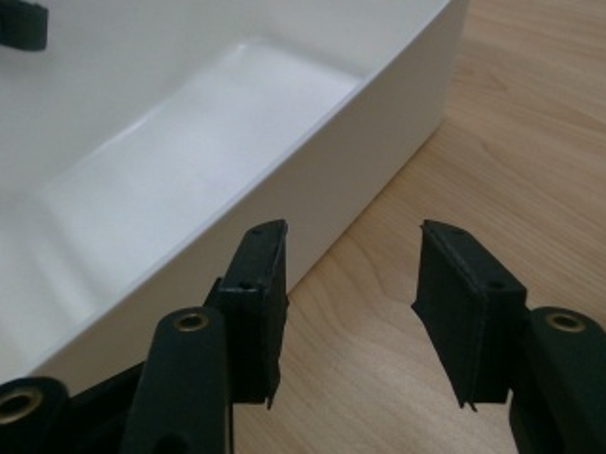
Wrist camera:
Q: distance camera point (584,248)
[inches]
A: 7.4
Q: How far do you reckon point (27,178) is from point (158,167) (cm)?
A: 8.0
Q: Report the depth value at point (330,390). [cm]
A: 17.4
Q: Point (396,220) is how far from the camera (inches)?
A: 8.5
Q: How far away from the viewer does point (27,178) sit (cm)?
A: 25.9
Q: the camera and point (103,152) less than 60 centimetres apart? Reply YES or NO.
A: YES
